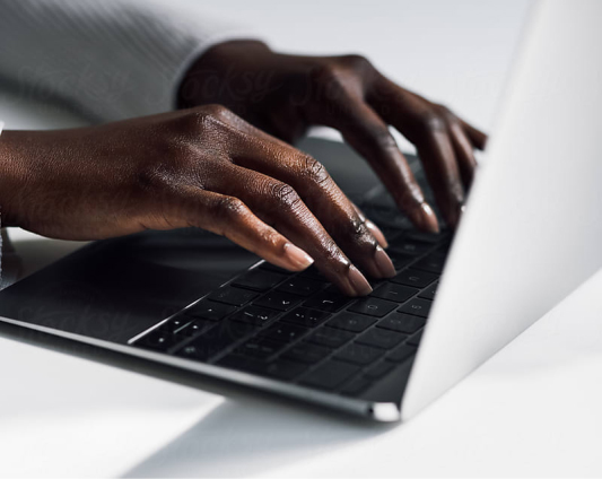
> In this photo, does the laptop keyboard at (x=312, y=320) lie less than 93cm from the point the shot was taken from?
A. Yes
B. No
A
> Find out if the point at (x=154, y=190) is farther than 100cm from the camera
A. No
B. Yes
A
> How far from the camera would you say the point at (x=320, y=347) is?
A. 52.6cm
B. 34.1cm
A
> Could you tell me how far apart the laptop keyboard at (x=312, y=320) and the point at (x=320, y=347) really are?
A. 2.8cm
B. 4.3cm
A
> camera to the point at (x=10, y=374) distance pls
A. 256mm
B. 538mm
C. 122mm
B
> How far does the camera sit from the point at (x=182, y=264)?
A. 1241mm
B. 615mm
B
